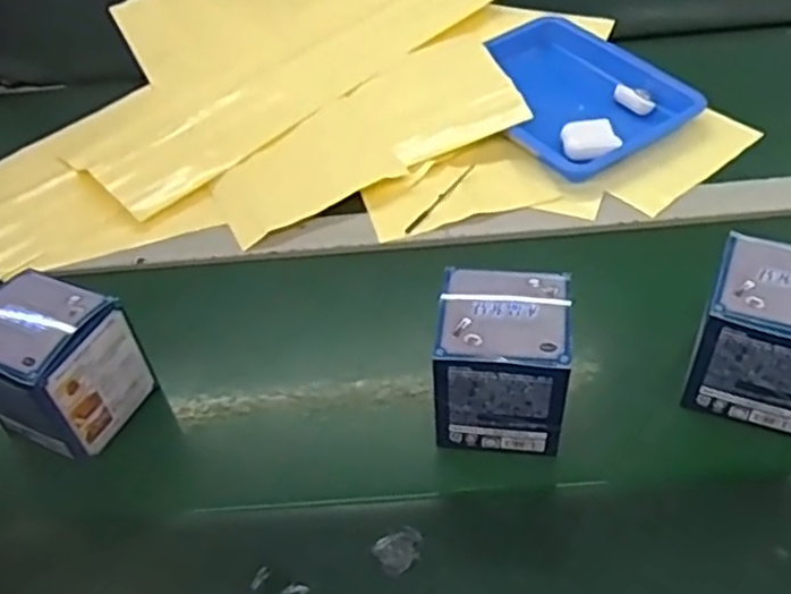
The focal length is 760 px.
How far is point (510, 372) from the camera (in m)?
0.46
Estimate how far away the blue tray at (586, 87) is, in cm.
75.6
